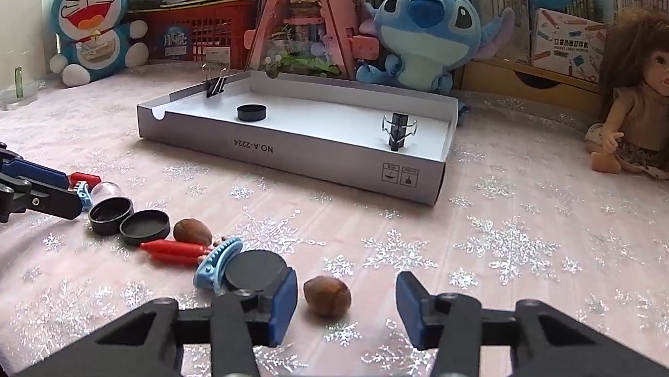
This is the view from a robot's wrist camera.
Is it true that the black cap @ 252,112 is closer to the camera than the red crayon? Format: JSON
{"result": "no"}
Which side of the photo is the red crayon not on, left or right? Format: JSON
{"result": "right"}
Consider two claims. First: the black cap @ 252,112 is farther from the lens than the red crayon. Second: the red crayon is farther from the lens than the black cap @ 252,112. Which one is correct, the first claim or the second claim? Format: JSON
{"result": "the first claim"}
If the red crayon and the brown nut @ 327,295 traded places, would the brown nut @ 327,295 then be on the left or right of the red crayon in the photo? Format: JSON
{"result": "left"}
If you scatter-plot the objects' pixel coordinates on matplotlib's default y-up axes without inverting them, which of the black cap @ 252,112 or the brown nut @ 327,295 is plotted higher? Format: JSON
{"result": "the brown nut"}
